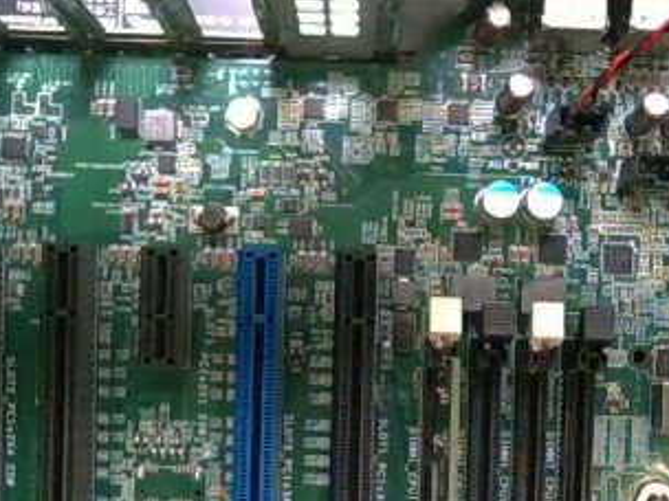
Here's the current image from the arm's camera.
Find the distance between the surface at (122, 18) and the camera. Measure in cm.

About 20 centimeters.

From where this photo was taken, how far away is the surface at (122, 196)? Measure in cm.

About 19 centimeters.

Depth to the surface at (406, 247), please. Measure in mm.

About 191 millimeters.

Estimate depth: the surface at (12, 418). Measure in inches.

About 7 inches.

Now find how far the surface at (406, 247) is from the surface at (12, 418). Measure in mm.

About 94 millimeters.

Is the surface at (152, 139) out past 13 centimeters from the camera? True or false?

True.

